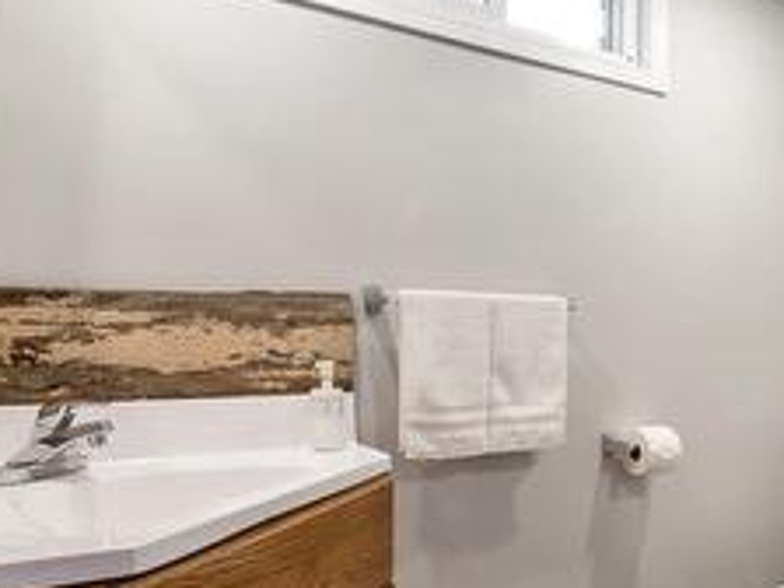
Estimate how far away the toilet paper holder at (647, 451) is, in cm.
195.2
